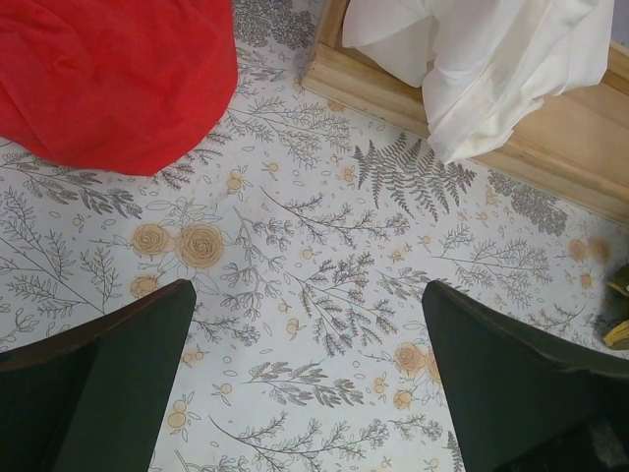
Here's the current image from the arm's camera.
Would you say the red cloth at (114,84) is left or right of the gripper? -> left
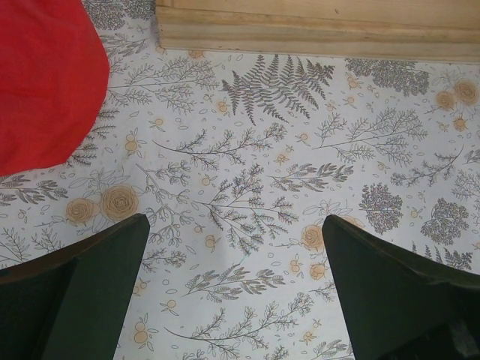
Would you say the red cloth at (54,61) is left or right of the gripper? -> left
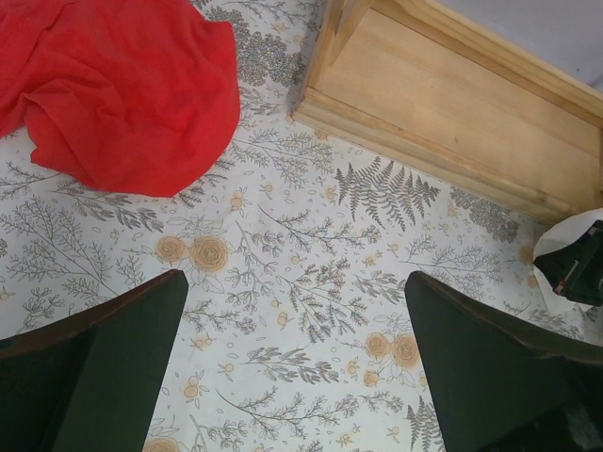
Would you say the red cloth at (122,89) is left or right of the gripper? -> left
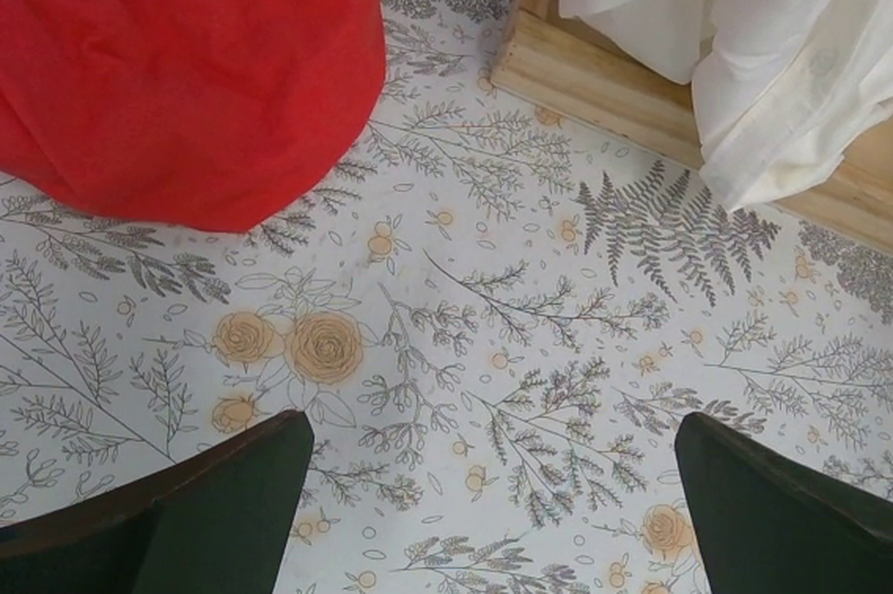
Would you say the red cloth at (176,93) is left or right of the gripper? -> left
